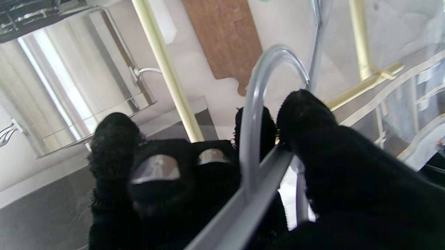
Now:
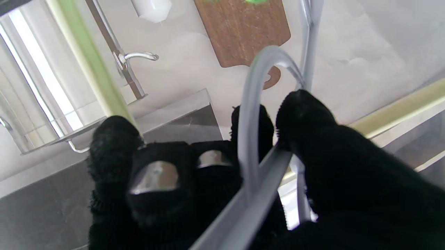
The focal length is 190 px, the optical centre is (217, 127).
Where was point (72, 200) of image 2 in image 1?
[86, 198]
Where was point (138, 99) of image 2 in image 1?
[150, 105]
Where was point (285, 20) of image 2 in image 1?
[260, 45]
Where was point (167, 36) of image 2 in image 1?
[173, 55]
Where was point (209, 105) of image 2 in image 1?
[206, 109]
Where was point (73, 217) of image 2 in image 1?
[86, 214]
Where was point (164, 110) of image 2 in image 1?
[171, 113]
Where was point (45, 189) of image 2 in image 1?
[59, 189]
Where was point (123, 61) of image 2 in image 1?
[137, 74]
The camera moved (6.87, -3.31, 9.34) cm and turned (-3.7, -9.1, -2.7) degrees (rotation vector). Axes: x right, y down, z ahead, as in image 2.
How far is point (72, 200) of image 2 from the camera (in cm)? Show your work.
In image 1: (86, 198)
Lens distortion: small
With the camera's turn undone = (86, 198) rotated by (3.7, 9.1, 2.7) degrees = (126, 174)
Shift in x = 126 − 72 = 54 px
Pixels from centre = 126 − 217 = -91 px
Depth = (focal length × move right − pixels from centre × move ahead) / shift = (190 × 6.87 − (-91) × 9.34) / 54 = (1305.3 − (-849.94)) / 54 = 2155.24 / 54 = 39.9 cm
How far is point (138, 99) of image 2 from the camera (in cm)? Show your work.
In image 1: (150, 105)
Lens distortion: small
With the camera's turn undone = (150, 105) rotated by (3.7, 9.1, 2.7) degrees = (183, 91)
Shift in x = 183 − 138 = 45 px
Pixels from centre = 183 − 217 = -34 px
Depth = (focal length × move right − pixels from centre × move ahead) / shift = (190 × 6.87 − (-34) × 9.34) / 45 = (1305.3 − (-317.56)) / 45 = 1622.86 / 45 = 36.1 cm
